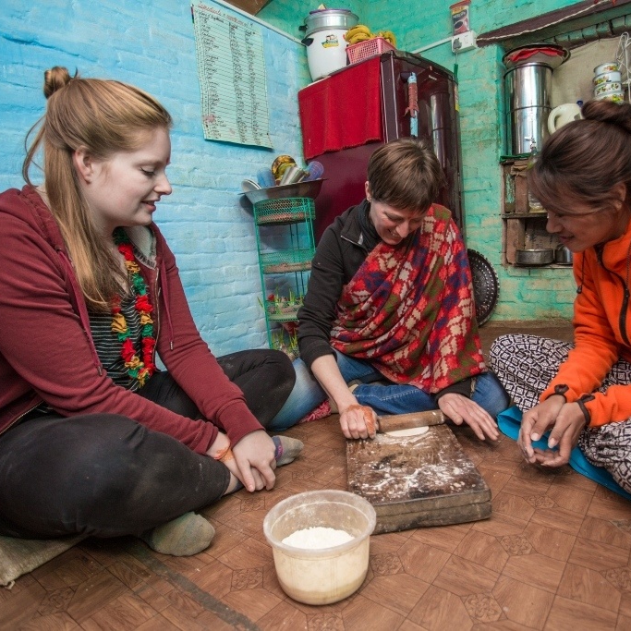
Q: Could a parallel gripper set to 0.5 meters close around the white plastic bowl at pixel [324, 561]? Write 1 for yes and 0 for no.
A: 1
Q: Is it the colorful patterned scarf or the flower garland necklace that's farther from the camera?
A: colorful patterned scarf
Q: What is the direct line distance between the flower garland necklace at pixel [144, 315] and the colorful patterned scarf at pixel [414, 309]? [metres] Round it. Number only.
A: 0.7
Q: Figure out whether the blue plastic mat or the white plastic bowl at pixel [324, 561] is nearer the camera.
A: white plastic bowl
